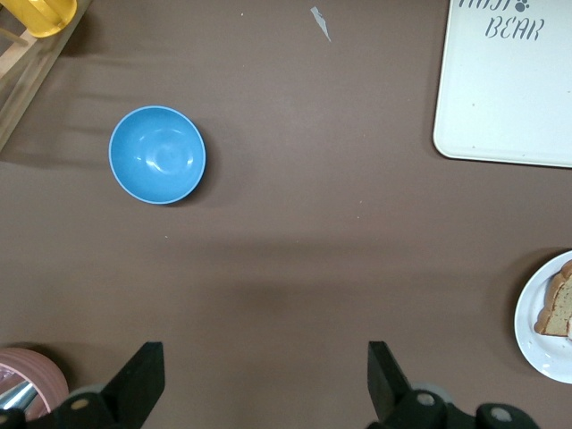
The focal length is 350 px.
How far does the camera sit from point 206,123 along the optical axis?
52.6 centimetres

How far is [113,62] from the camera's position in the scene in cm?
51.6

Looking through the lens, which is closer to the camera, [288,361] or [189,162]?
[189,162]

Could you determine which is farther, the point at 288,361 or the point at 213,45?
the point at 288,361

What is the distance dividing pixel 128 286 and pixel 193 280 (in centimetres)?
10.8

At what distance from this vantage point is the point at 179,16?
0.507m

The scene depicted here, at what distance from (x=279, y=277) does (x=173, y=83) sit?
1.112 ft

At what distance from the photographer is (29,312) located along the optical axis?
56.8 cm

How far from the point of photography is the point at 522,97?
51.8cm

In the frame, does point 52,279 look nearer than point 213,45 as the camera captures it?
No

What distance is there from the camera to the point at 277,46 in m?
0.511

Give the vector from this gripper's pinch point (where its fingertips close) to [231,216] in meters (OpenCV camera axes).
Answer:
(-0.079, -0.065, 0.380)

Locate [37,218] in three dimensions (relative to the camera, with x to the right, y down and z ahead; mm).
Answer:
(-401, 0, 547)

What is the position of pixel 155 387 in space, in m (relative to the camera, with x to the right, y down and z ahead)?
(-0.055, 0.070, 0.143)

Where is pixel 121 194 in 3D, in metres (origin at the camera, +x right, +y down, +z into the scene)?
(-0.263, -0.038, 0.541)

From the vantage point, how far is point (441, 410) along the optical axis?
9.9 cm

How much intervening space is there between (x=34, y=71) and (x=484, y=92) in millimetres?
666

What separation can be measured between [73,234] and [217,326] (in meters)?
0.274

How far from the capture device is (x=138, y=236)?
0.549 meters

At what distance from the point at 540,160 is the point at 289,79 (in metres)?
0.403

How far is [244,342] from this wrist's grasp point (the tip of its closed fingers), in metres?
0.435

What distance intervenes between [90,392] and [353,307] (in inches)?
19.23

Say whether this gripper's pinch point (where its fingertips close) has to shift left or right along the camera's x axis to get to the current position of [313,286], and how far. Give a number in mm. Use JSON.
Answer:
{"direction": "right", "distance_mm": 50}

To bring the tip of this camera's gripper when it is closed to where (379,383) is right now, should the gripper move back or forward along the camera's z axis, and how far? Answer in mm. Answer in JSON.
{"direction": "back", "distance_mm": 35}

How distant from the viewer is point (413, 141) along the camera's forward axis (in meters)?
0.527
